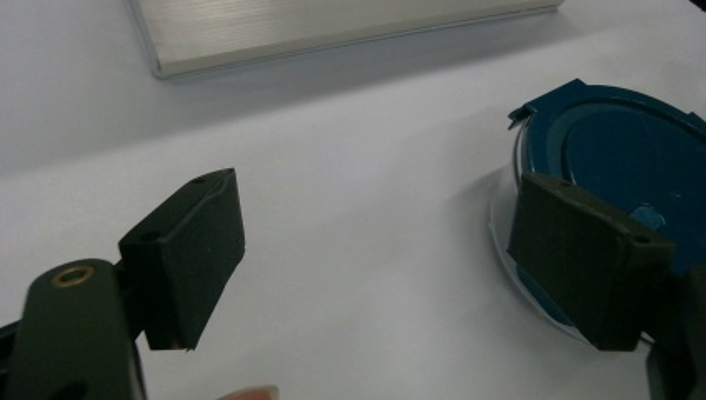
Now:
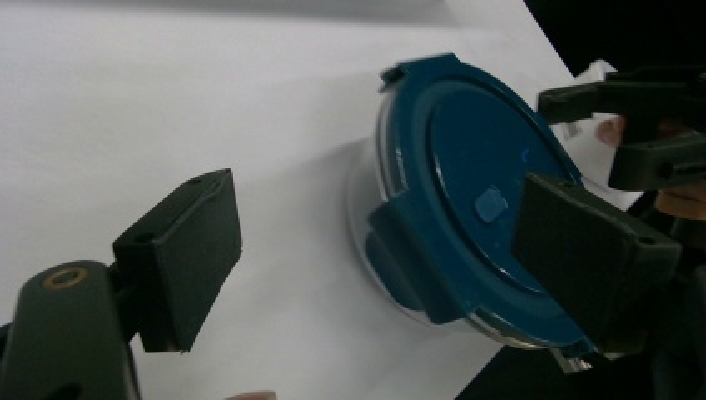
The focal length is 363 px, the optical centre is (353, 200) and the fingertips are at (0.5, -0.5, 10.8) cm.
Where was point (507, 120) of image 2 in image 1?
[654, 132]
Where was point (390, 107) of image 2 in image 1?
[522, 140]
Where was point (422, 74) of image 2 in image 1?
[549, 106]
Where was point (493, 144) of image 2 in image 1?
[641, 160]
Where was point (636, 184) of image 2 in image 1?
out of view
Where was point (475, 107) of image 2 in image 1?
[614, 127]
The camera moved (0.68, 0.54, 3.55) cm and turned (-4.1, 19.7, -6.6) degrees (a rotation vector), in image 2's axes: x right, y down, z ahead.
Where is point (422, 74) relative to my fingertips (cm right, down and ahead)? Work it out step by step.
Same point in image 1: (549, 106)
Lens distortion: small
With the camera's turn undone = (549, 106) rotated by (4.1, -19.7, 6.6) degrees = (420, 105)
Disparity in y = 105 - 74 = 31 px
Pixels from centre = 105 - 200 = -95 px
Depth = (focal length * move down - pixels from centre * move ahead) / disparity = (363 * 0.54 - (-95) * 3.55) / 31 = (196.02 - (-337.25)) / 31 = 533.27 / 31 = 17.2 cm
Right of the camera = (x - centre x) * depth / focal length = (422 - 353) * 17.2 / 363 = 3.3 cm
Down from the camera = (y - centre y) * depth / focal length = (74 - 200) * 17.2 / 363 = -6.0 cm
From the fingertips = (right, down, depth) - fingertips = (3.3, -6.0, 17.2) - (0.5, -0.5, 10.8) = (2.8, -5.5, 6.4) cm
Is that point where the fingertips would close? no
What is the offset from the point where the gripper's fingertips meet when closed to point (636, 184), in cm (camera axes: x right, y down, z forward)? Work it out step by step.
Same point in image 1: out of view, so can't triangulate
Depth by eye ~ 17.7 cm
Right of the camera ~ 14.0 cm
Down from the camera ~ -0.8 cm
From the fingertips = (right, down, depth) - fingertips = (14.0, -0.8, 17.7) - (0.5, -0.5, 10.8) = (13.5, -0.3, 6.9) cm
Is that point where the fingertips would close? no
